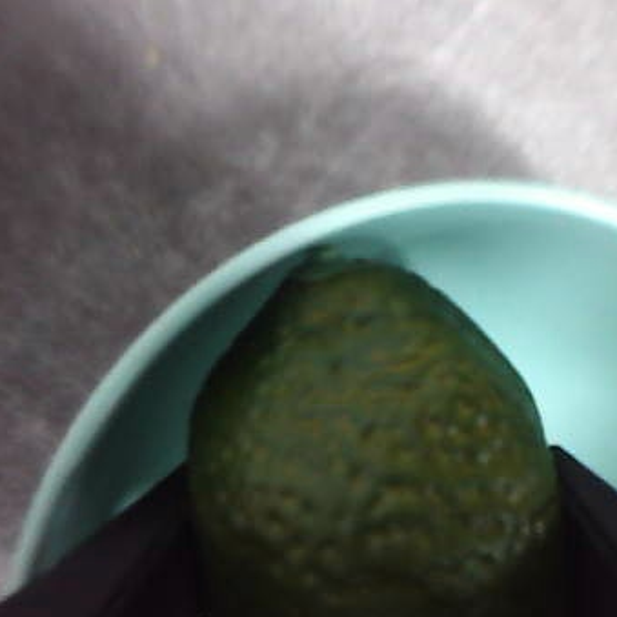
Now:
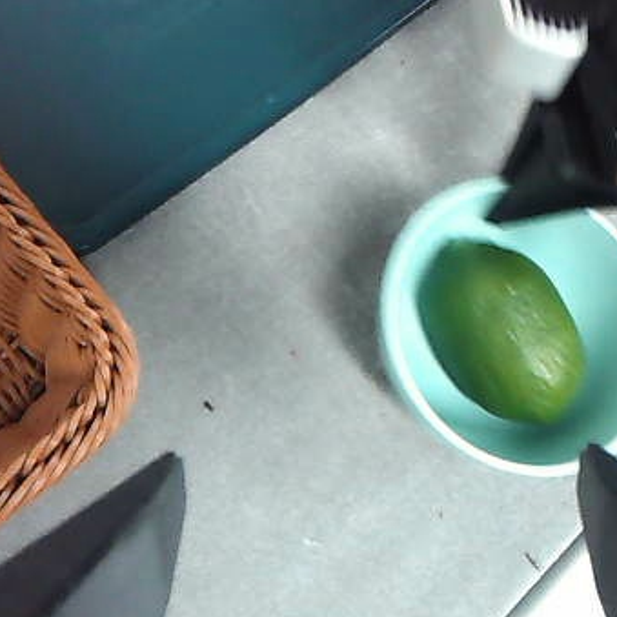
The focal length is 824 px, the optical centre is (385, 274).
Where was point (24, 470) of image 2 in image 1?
out of view
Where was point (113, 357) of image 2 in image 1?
out of view
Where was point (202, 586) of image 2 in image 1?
out of view
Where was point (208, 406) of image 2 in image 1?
out of view
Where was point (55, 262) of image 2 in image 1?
out of view
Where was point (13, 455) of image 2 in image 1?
out of view
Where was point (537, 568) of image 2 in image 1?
out of view
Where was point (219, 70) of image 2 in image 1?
out of view
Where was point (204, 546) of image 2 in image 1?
out of view
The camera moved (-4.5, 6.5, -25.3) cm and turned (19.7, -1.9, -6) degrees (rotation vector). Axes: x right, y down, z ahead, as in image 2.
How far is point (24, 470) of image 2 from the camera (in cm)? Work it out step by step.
Same point in image 1: out of view, so can't triangulate
Depth by eye ≈ 27.9 cm
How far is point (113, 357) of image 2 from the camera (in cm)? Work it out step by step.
Same point in image 1: out of view, so can't triangulate
Depth by eye ≈ 29.4 cm
